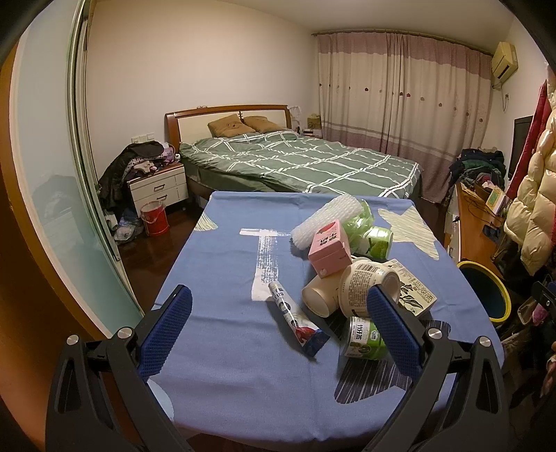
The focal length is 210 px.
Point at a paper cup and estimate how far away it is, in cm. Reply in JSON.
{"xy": [321, 297], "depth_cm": 26.5}
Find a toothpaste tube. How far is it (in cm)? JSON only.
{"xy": [295, 317], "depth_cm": 26.3}
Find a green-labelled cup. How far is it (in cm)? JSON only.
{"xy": [377, 240], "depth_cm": 36.3}
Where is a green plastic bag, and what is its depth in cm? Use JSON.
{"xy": [361, 223], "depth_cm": 38.9}
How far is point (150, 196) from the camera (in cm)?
174.5
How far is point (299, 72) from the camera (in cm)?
283.7
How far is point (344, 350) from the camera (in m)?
0.22
